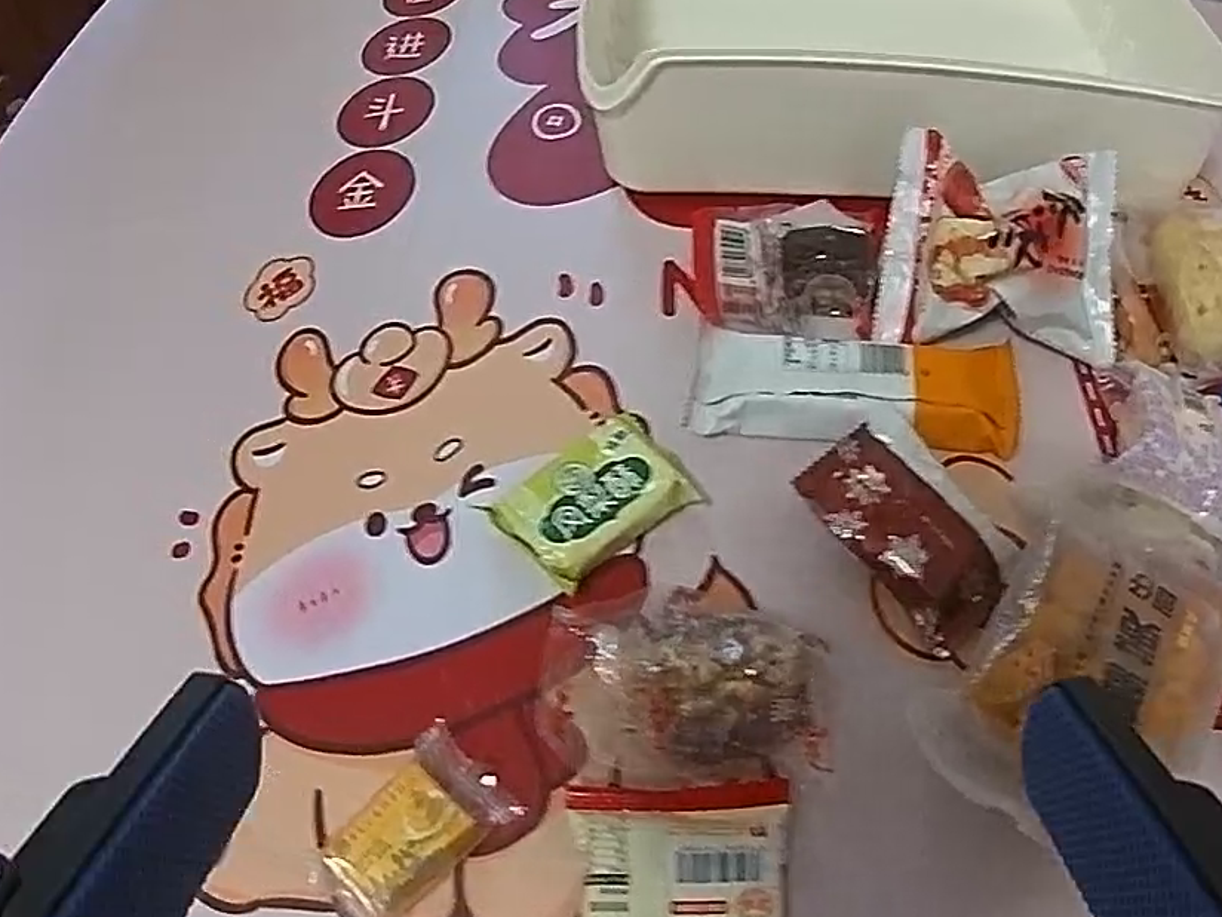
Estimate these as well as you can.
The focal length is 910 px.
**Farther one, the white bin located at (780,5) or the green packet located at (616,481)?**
the white bin

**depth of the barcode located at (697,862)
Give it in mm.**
approx. 248 millimetres

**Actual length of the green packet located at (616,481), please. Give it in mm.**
approx. 59 millimetres

